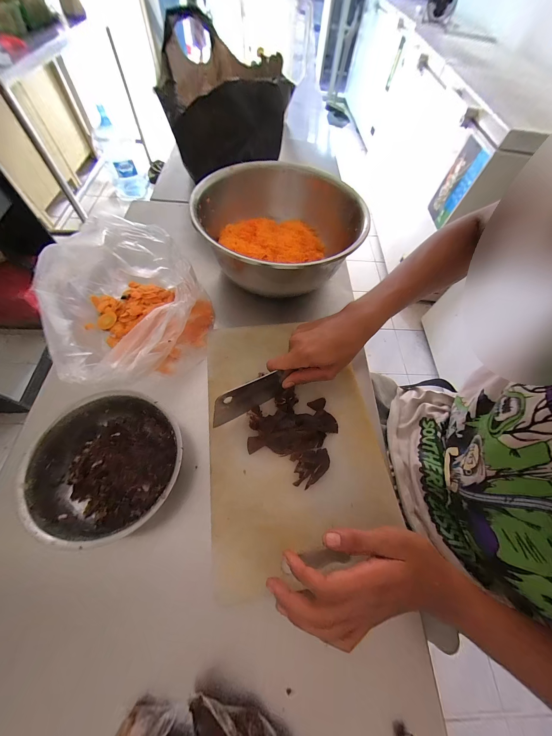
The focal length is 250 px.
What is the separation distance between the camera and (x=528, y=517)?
24.8 cm

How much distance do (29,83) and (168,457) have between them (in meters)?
2.211

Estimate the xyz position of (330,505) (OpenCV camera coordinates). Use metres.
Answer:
(0.068, 0.169, 0.306)

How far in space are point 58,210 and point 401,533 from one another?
87.94 inches

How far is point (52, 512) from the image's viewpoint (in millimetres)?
261

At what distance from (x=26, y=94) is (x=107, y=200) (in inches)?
20.81

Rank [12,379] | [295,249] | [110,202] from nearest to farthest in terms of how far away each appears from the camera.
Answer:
[295,249] → [12,379] → [110,202]

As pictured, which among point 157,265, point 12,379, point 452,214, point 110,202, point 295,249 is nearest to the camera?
point 157,265

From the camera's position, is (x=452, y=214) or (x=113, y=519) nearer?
(x=113, y=519)

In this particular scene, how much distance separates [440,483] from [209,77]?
2.887ft

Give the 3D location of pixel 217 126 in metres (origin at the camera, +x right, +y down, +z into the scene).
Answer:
(-0.115, -0.478, 0.492)

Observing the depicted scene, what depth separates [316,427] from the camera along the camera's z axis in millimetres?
342

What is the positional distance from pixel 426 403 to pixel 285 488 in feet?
1.012

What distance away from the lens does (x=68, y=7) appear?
1.166 meters

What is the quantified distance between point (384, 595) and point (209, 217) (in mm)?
596

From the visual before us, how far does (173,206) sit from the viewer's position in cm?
58.6

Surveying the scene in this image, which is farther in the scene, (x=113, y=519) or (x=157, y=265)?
(x=157, y=265)

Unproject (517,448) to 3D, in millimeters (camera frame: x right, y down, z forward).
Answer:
(230, 77, 238)

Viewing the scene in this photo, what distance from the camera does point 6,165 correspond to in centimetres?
126.6

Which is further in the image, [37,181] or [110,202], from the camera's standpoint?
[110,202]

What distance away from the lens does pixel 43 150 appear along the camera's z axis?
101.6 cm

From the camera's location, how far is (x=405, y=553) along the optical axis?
0.789 ft

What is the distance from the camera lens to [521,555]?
10.14 inches
